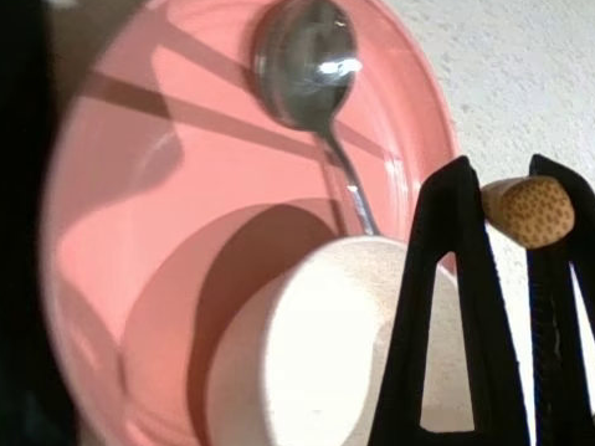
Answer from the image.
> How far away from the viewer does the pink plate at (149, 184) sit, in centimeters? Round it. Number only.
28
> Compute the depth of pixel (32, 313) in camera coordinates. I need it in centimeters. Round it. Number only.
26
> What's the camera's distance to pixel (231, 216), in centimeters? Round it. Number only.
30
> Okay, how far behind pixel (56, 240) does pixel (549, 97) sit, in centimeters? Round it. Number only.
23
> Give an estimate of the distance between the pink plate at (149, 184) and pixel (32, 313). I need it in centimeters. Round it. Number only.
6
